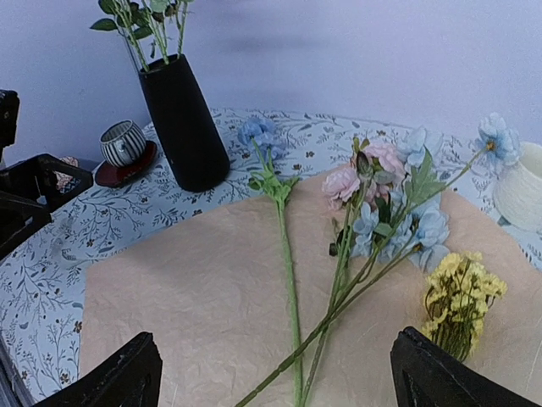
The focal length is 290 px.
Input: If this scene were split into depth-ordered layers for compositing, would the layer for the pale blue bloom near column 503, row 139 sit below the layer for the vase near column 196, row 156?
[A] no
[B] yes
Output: A
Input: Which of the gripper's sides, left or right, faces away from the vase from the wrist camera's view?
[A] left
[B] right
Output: B
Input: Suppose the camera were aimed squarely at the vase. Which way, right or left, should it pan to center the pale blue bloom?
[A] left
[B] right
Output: B
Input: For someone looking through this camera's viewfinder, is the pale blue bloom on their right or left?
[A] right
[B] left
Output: A
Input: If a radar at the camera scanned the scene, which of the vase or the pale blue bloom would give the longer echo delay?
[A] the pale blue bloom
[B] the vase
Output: B
